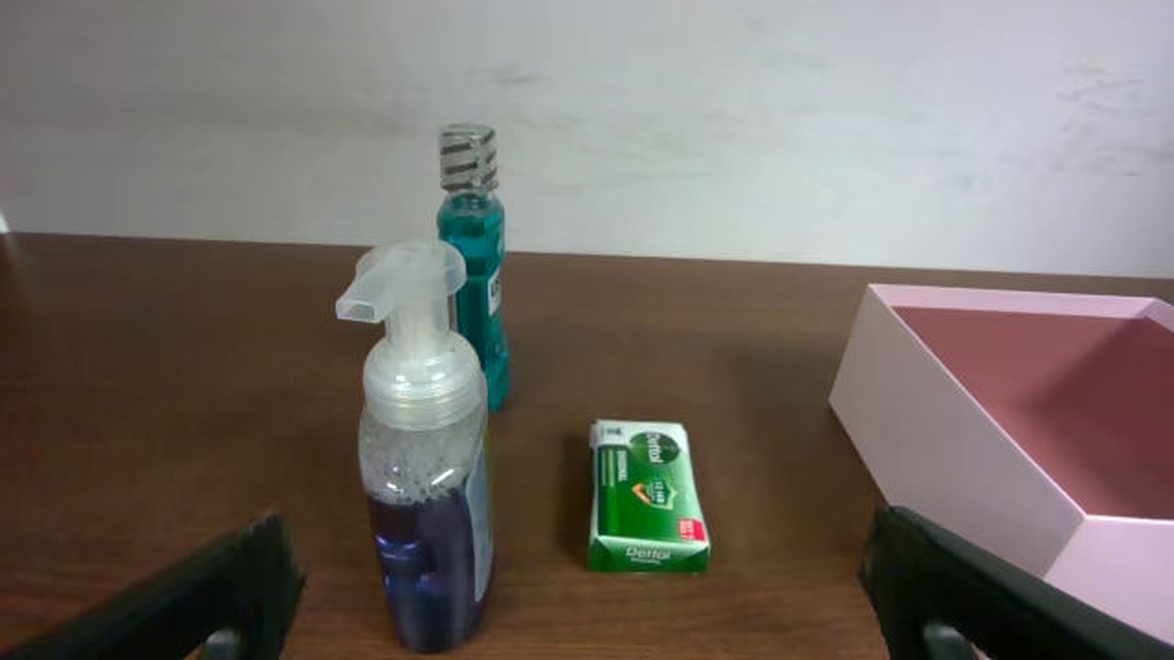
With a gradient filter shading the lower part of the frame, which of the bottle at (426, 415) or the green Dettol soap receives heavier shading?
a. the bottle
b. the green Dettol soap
b. the green Dettol soap
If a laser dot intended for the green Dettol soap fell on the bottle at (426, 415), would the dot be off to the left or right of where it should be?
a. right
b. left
b. left
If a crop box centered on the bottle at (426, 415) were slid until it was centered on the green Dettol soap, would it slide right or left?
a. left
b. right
b. right
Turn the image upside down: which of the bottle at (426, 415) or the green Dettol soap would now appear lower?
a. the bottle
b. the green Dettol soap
a. the bottle
